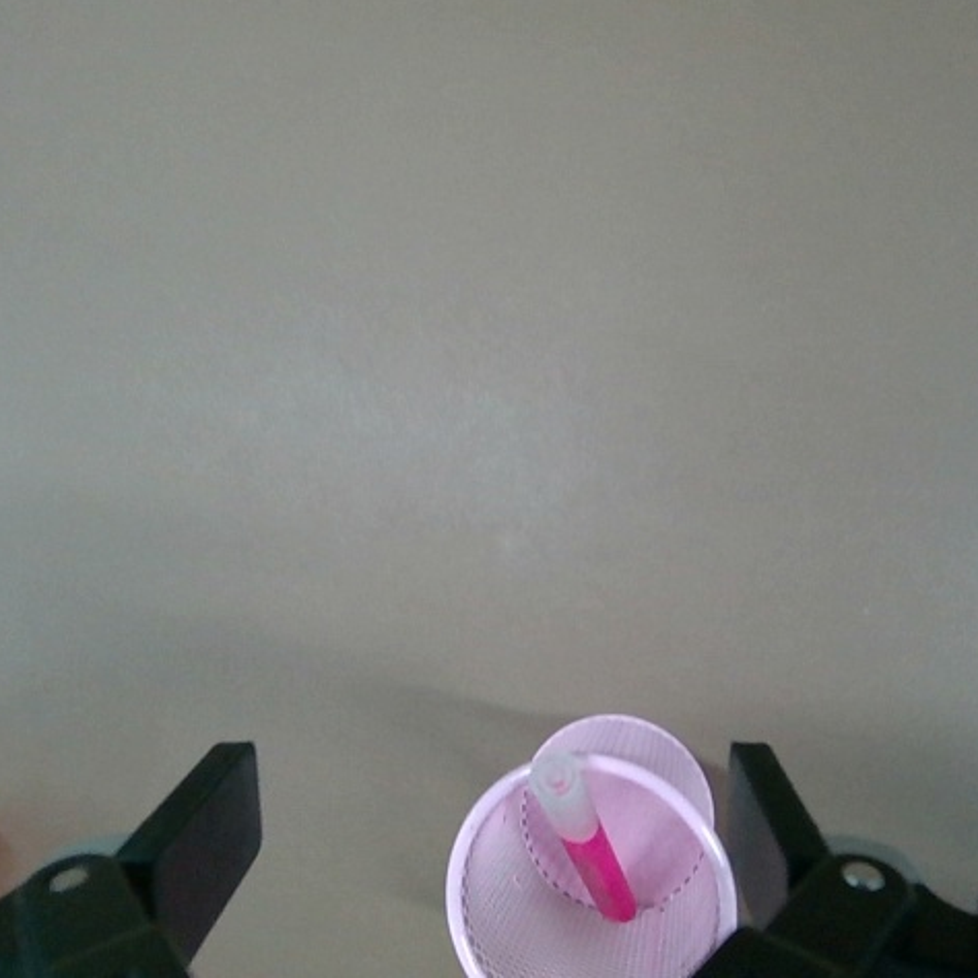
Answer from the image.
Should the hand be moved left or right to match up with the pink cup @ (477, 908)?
left
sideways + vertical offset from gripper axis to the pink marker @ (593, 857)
27 mm right; 70 mm down
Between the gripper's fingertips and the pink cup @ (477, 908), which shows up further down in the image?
the pink cup @ (477, 908)
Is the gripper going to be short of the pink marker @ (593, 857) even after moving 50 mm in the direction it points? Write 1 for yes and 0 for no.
1
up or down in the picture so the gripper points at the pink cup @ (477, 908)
down
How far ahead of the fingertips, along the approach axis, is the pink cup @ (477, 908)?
95 mm
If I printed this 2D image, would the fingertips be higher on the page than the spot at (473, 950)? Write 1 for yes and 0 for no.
1
